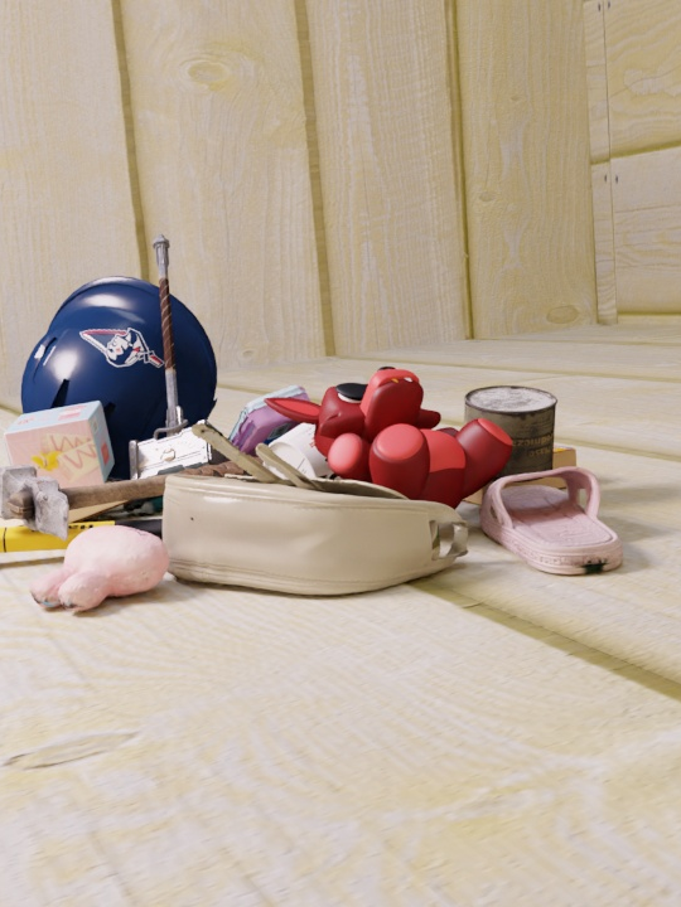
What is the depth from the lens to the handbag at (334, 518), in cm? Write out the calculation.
Opposite edges: (168, 475), (442, 570)
Physical size across the view ≈ 24.3 cm
Apparent size = √((442 − 168)² + (570 − 475)²) = 290 px
Focal length ≈ 1160 px
Distance = focal length × physical size / apparent size = 1160 × 24.3 / 290 = 97.2 cm
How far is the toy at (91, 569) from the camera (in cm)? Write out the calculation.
Opposite edges: (30, 589), (164, 544)
Physical size across the view ≈ 11.5 cm
Apparent size = √((164 − 30)² + (589 − 544)²) = 141 px
Distance = focal length × physical size / apparent size = 1160 × 11.5 / 141 = 94.6 cm
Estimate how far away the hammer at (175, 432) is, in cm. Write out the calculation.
Opposite edges: (158, 235), (208, 465)
Physical size across the view ≈ 26.7 cm
Apparent size = √((208 − 158)² + (465 − 235)²) = 235 px
Distance = focal length × physical size / apparent size = 1160 × 26.7 / 235 = 131.8 cm
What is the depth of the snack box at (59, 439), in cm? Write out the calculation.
Opposite edges: (5, 443), (110, 443)
Physical size across the view ≈ 11.5 cm
Apparent size = 110 − 5 = 105 px
Distance = focal length × physical size / apparent size = 1160 × 11.5 / 105 = 127.0 cm
